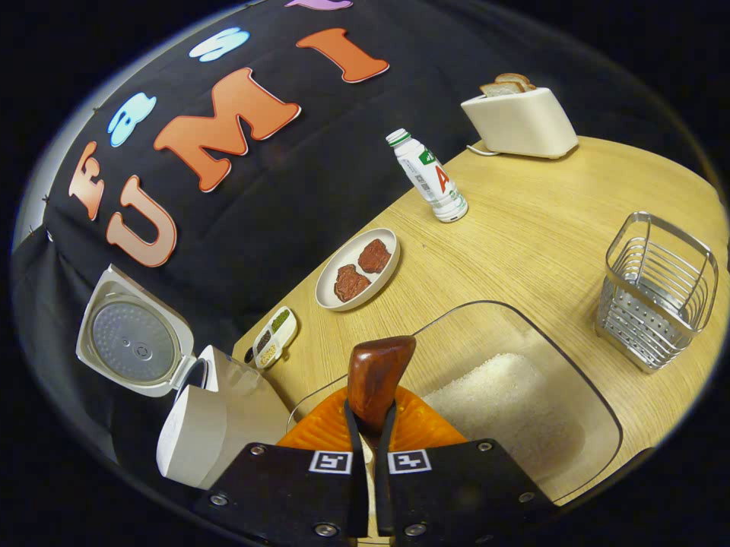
viewer distance to point (188, 295): 70.5cm.
the small divided dish at pixel (276, 334) distance from viewpoint: 51.9cm.
the white bottle at pixel (428, 175) depth: 33.3cm.
farther one between the wooden spoon at pixel (375, 376) and the cream toaster at pixel (522, 118): The cream toaster.
the wooden table at pixel (533, 228) depth estimate: 26.4cm.
point (318, 280) distance to camera: 51.2cm.
farther target (point (516, 348), point (439, 319)): Point (439, 319).
